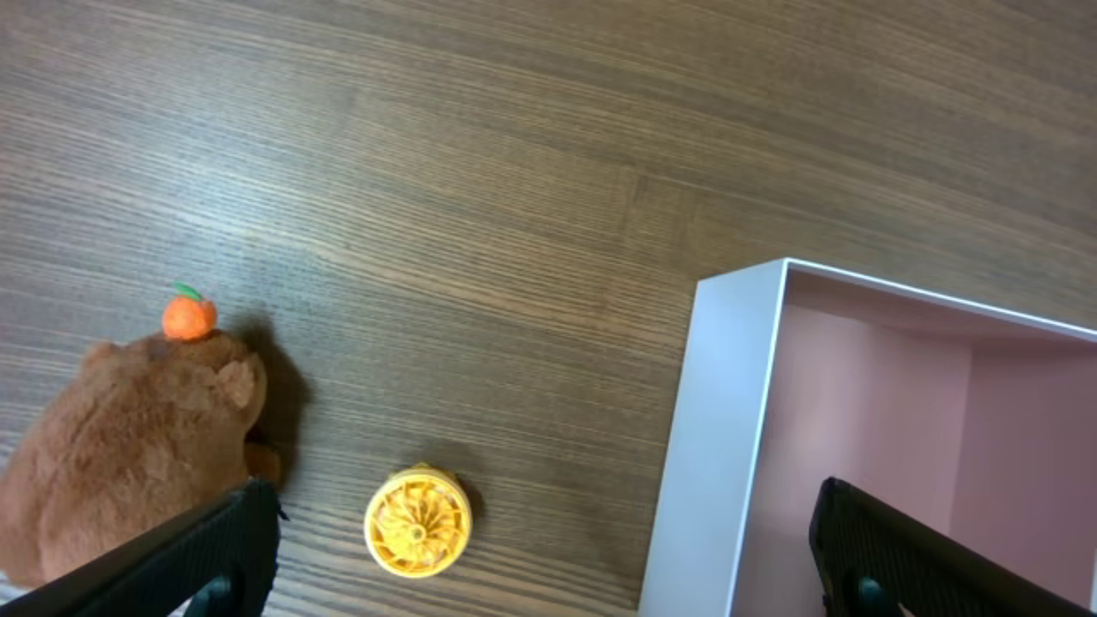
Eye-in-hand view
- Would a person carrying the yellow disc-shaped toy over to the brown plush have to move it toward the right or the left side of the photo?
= left
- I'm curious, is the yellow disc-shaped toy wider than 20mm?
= Yes
